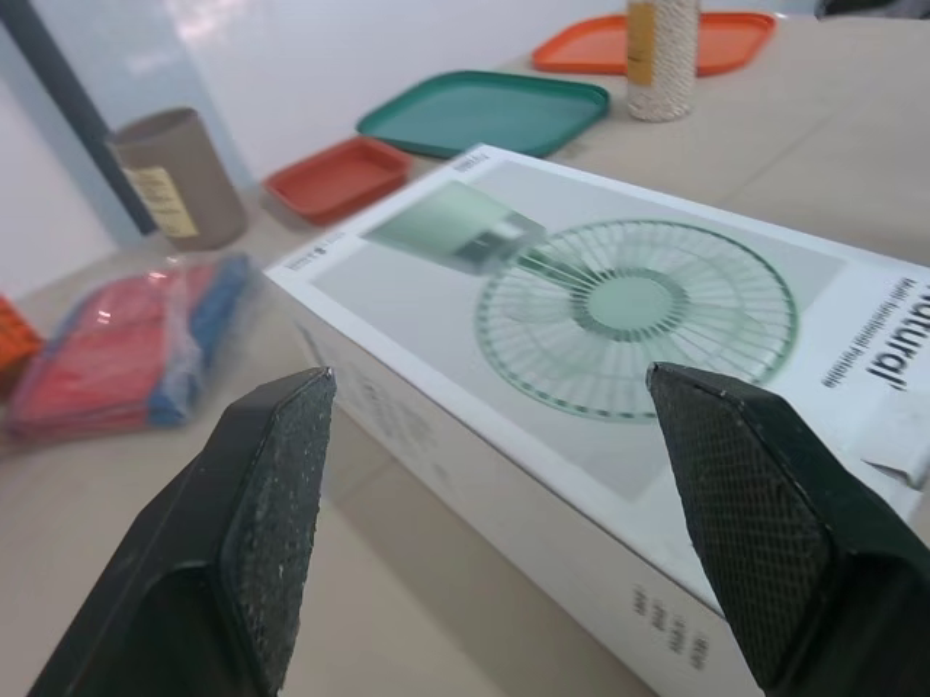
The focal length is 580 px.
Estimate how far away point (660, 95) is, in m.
0.518
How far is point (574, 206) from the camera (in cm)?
25.7
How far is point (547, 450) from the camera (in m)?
0.163
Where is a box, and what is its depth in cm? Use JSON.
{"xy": [611, 350], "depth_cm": 18.8}
